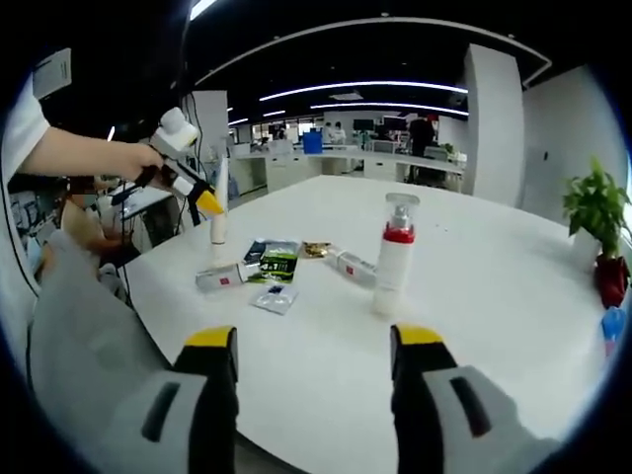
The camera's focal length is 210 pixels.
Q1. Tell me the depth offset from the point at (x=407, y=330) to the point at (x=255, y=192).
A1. ~373.9cm

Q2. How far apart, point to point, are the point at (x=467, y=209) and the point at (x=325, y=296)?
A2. ~71.4cm

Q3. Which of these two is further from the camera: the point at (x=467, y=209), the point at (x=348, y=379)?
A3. the point at (x=467, y=209)

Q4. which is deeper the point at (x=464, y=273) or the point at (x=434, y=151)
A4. the point at (x=434, y=151)

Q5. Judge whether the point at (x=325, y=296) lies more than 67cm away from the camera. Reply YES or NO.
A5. NO

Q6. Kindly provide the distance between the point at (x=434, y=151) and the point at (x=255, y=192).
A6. ~336.1cm

